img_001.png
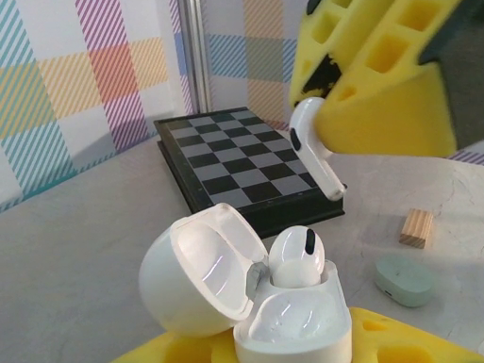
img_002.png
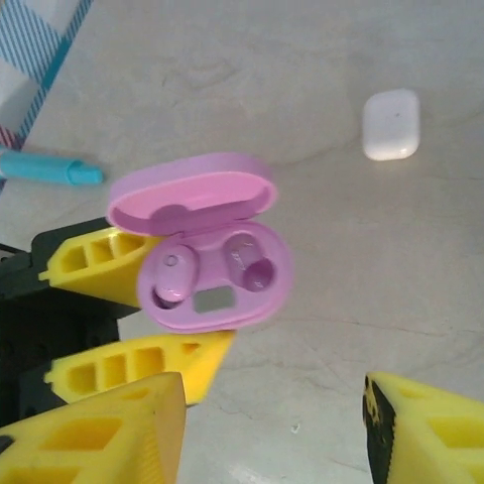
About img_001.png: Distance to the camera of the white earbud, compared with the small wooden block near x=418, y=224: closer.
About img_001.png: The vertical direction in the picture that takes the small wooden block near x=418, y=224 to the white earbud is up.
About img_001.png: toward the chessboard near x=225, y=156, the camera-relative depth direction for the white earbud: farther
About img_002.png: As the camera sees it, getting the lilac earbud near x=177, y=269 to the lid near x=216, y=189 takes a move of 0.6 inches to the right, 1.1 inches up and 0.1 inches back.
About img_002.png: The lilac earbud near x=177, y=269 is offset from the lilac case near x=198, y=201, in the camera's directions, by 0.2 inches to the left, 1.0 inches down and 0.3 inches back.
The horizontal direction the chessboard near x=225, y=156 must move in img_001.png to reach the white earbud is right.
